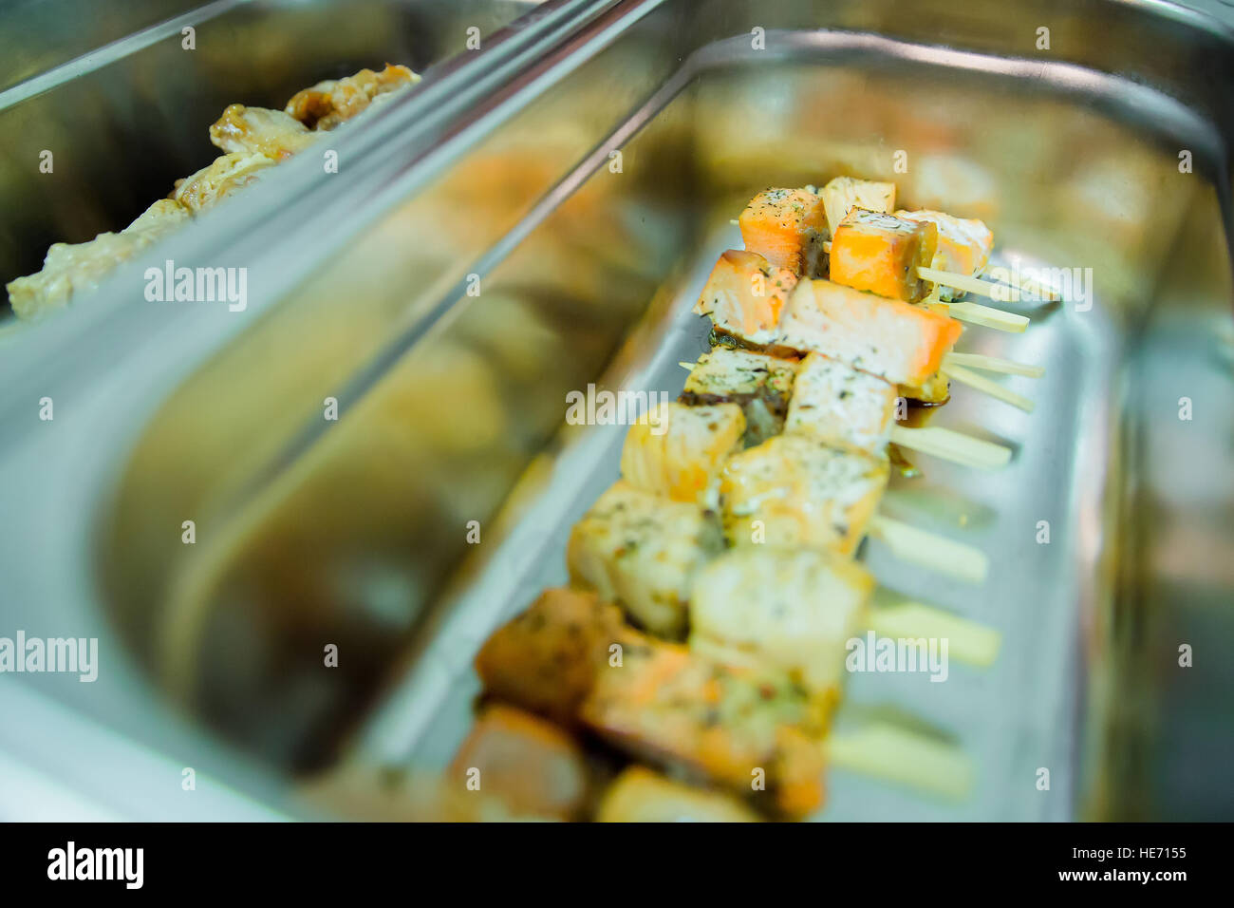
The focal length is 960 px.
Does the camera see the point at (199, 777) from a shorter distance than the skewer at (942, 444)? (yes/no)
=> yes
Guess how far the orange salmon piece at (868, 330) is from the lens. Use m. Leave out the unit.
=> 0.357
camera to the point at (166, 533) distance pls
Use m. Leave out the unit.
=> 0.219
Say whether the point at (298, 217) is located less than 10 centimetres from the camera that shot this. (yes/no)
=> no
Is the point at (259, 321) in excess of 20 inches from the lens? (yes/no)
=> no
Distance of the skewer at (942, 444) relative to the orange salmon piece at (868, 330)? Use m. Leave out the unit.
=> 0.050
